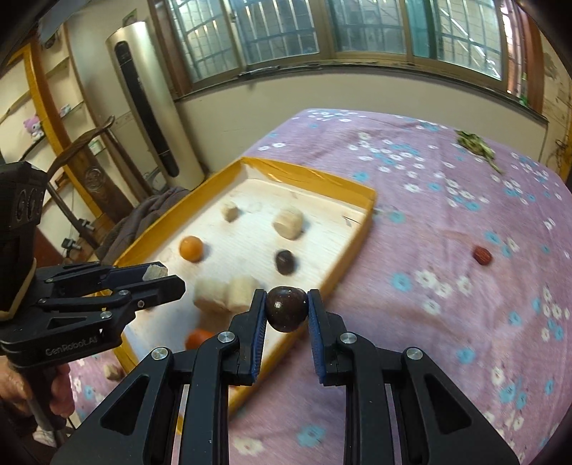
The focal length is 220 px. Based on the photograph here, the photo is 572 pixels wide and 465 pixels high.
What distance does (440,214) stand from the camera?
0.239 meters

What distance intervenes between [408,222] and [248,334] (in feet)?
0.789

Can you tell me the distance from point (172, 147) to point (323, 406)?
1.913 metres

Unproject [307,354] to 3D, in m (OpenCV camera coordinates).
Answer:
(0.020, 0.101, 0.171)

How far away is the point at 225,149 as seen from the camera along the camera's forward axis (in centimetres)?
174.1

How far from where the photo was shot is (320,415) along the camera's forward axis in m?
0.132

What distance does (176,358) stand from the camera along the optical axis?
2.70 inches

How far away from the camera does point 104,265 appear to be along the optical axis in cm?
13.6

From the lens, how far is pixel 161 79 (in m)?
1.206

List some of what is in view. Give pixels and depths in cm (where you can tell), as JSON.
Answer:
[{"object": "dark brown round fruit", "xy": [287, 309], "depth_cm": 10.4}, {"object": "red date", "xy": [483, 255]}]

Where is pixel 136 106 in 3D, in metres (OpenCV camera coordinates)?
(-1.135, -1.019, 1.174)

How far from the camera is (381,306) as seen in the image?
186 millimetres

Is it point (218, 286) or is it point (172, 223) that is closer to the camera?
point (218, 286)

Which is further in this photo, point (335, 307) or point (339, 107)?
point (339, 107)

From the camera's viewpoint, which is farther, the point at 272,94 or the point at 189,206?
the point at 272,94

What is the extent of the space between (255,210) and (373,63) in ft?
3.768

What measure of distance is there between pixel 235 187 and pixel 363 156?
23.9 centimetres

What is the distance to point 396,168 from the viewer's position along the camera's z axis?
326 mm
